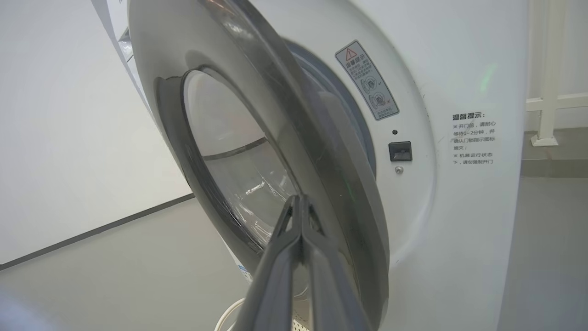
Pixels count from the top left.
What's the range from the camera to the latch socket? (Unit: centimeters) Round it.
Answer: 22 cm
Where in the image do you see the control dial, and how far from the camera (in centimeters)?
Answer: control dial not found
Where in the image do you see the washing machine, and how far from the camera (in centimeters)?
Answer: (468, 220), 19 cm
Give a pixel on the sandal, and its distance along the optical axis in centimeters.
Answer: not in frame
